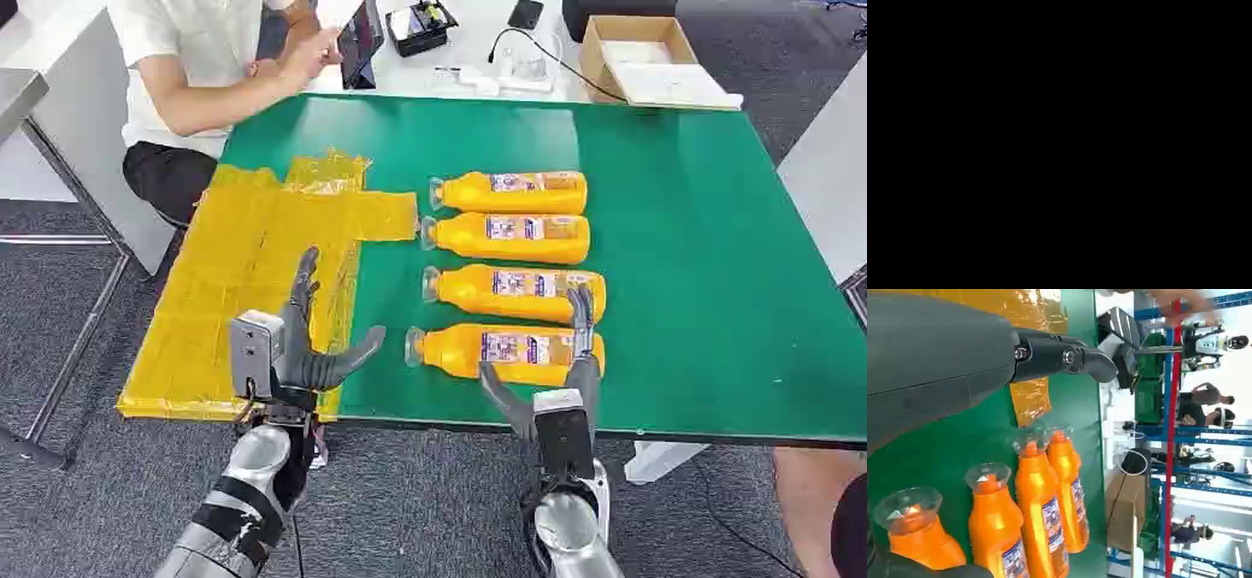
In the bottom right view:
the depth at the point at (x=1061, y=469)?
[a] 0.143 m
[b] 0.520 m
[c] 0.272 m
b

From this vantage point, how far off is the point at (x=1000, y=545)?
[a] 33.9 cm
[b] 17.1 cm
a

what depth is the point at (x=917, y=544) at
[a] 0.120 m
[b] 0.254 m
b

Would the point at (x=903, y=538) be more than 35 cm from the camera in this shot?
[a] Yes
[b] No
b

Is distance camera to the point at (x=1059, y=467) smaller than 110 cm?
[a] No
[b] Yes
b

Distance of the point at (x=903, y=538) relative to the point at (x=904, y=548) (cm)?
1.1 cm

